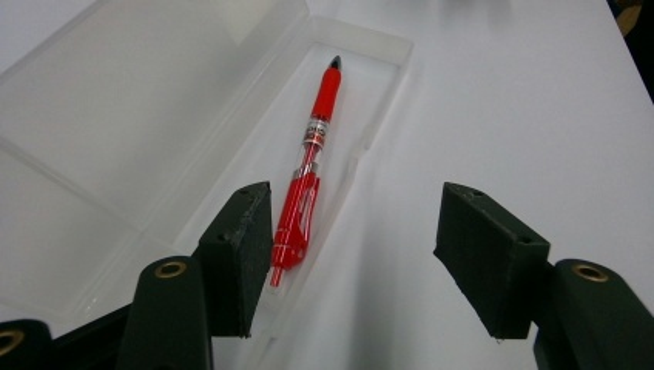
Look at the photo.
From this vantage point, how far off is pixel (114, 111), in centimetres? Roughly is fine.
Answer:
approx. 14 cm
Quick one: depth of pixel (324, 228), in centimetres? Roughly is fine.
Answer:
approx. 17 cm
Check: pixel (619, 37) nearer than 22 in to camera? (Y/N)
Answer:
Y
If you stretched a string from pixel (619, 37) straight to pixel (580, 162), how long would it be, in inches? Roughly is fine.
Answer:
approx. 5 in
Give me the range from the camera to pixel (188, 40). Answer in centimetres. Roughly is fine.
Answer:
approx. 16 cm
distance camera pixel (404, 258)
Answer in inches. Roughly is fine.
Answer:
approx. 6 in
